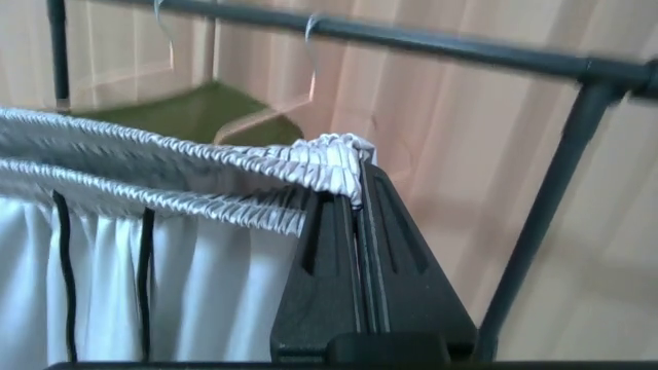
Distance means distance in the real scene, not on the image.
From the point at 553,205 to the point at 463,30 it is 13.8 inches.
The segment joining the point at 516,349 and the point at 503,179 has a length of 13.8 inches.
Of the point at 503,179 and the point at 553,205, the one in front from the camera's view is the point at 553,205.
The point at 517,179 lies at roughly 22.2 inches from the camera.
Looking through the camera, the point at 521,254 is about 12.7 inches away.
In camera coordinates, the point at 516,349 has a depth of 25.6 inches.
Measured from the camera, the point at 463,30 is 20.9 inches away.
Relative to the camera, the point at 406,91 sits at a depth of 23.2 inches.
